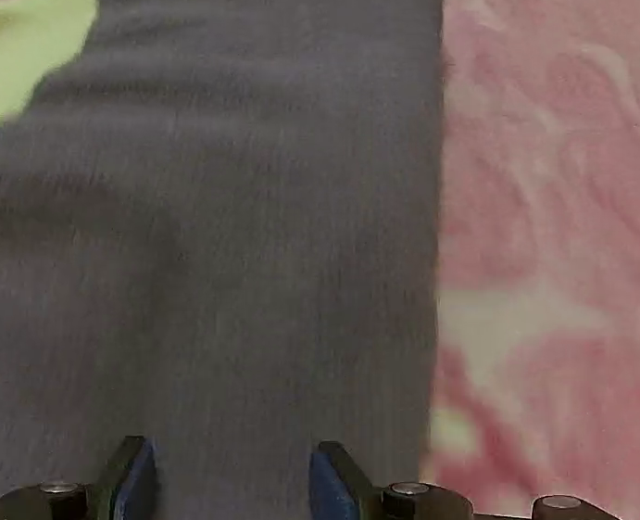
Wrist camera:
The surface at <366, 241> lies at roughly 20.2 centimetres from the camera.
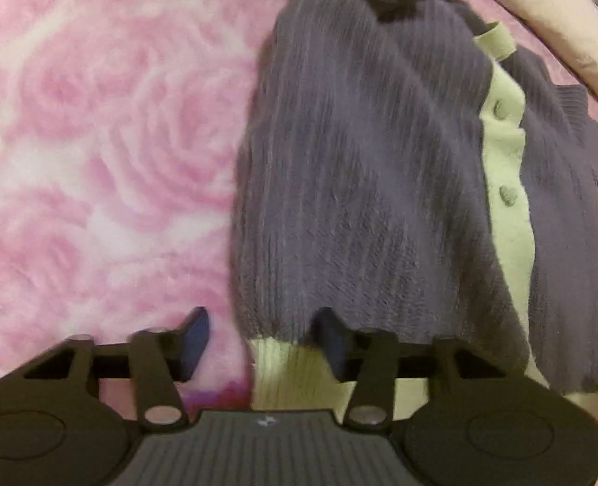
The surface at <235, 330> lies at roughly 16.8 centimetres from the camera.
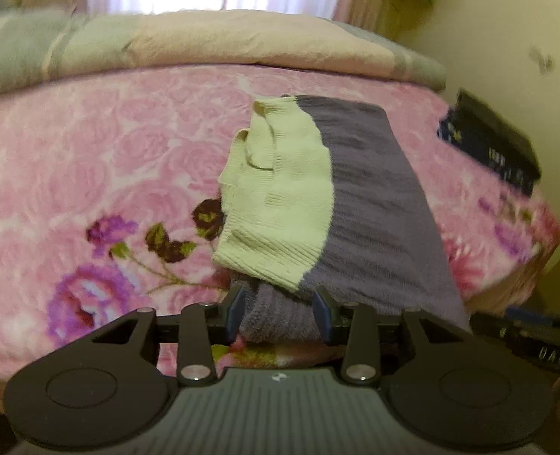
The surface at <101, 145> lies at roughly 36.4 centimetres from the camera.
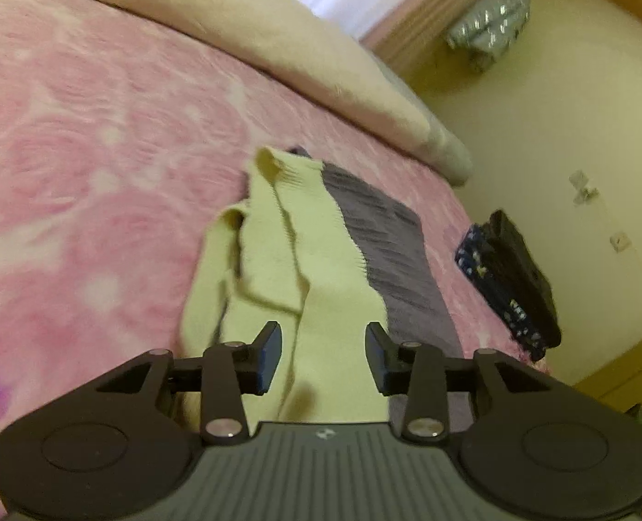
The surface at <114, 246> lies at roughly 19.9 centimetres from the camera.
